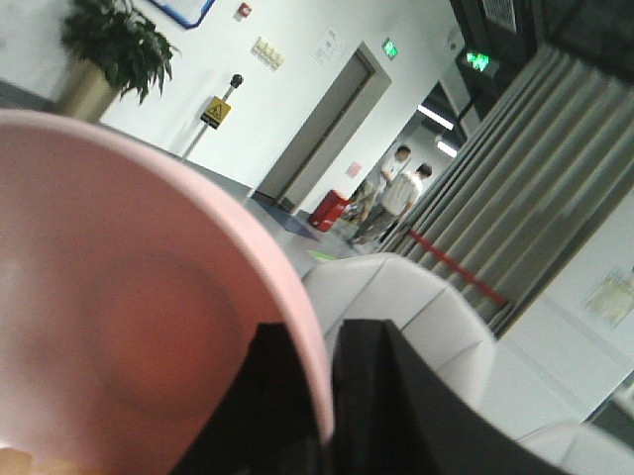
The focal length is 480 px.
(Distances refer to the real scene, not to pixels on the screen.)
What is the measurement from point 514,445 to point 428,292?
1.05 meters

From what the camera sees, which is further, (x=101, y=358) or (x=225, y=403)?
(x=101, y=358)

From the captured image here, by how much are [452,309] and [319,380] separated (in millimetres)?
1030

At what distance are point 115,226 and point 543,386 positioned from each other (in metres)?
2.49

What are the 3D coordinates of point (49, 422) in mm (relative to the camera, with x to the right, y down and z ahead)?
(-83, 60, 149)

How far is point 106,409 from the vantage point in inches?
6.04

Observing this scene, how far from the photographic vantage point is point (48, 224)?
0.13m

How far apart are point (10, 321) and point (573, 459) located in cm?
98.0

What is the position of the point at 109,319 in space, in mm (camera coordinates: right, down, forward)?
(-66, 28, 151)

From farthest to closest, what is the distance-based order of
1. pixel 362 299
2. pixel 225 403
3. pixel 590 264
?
1. pixel 590 264
2. pixel 362 299
3. pixel 225 403

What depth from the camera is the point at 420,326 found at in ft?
3.50

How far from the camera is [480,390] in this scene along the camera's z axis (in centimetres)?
93.6

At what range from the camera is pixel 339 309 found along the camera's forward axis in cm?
107.3

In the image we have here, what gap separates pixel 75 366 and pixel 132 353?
0.02 meters

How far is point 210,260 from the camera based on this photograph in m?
0.14

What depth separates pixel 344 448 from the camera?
8.0 centimetres

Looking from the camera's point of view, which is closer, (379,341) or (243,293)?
(379,341)

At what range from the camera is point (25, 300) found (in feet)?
0.47

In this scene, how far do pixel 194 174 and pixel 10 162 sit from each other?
0.138ft

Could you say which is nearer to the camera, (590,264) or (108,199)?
(108,199)

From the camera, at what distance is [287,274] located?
10.3 cm

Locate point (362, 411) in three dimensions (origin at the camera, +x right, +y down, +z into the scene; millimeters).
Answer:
(7, 32, 85)

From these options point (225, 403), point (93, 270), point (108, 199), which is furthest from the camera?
point (93, 270)
